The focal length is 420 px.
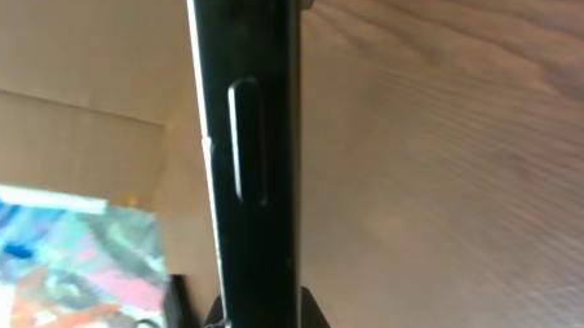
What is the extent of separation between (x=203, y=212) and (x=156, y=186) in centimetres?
39.4

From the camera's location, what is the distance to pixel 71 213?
91.4cm

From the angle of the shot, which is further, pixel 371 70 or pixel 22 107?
pixel 22 107

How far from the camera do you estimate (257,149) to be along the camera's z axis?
0.06 metres

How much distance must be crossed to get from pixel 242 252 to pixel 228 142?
0.02 metres

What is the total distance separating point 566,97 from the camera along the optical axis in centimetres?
19.0

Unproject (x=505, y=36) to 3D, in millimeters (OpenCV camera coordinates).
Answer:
(106, -64, 222)

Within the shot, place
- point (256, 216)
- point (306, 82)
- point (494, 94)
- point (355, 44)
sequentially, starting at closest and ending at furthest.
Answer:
1. point (256, 216)
2. point (494, 94)
3. point (355, 44)
4. point (306, 82)

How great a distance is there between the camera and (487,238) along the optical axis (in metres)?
0.21

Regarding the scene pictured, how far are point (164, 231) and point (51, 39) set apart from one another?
43.4 centimetres

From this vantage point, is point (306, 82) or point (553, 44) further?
point (306, 82)

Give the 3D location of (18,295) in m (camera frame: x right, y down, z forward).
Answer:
(-0.655, 0.315, 0.933)

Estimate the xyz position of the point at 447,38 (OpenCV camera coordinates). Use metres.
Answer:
(0.090, -0.073, 0.255)

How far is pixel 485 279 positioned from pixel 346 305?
10.5cm

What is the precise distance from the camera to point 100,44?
0.81m

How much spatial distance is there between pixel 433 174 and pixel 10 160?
0.88 meters

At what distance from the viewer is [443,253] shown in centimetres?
22.7

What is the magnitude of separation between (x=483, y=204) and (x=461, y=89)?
0.07 m

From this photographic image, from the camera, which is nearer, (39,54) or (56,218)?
(39,54)

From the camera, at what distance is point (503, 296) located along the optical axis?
19.5cm

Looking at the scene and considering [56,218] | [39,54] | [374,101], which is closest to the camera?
[374,101]

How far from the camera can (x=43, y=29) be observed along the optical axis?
758mm

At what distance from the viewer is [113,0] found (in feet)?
2.59
